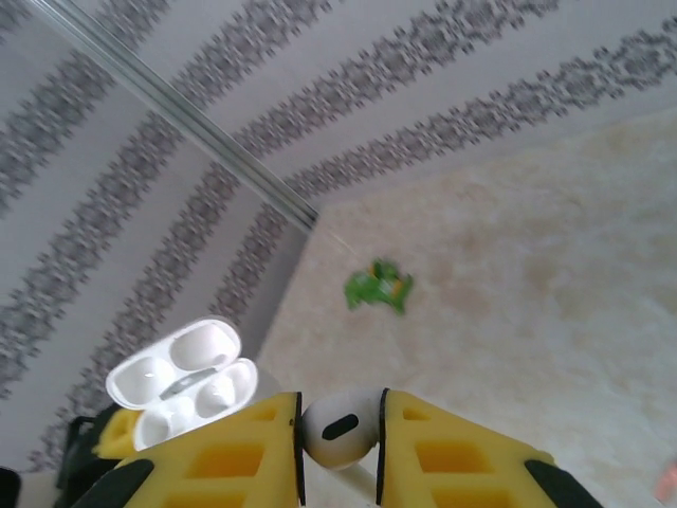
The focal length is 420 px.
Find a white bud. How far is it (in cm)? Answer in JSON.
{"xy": [341, 427], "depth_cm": 8.8}
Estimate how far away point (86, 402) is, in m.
0.617
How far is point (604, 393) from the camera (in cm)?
35.9
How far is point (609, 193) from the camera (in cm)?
45.9
